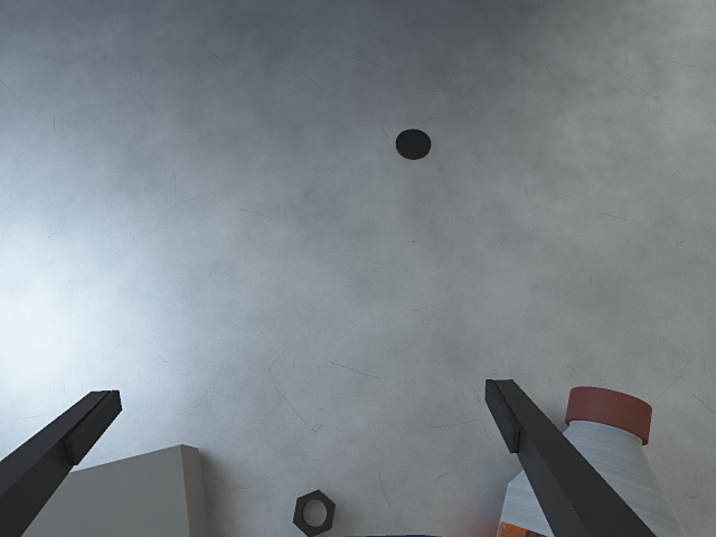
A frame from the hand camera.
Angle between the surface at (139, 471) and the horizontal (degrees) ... 0 degrees
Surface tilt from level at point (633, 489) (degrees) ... 33 degrees
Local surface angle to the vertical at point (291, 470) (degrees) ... 90 degrees
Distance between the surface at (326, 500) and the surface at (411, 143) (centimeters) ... 19.1 centimeters
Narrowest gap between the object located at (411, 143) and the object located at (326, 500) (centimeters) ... 17.8 centimeters
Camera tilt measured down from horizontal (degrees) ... 67 degrees
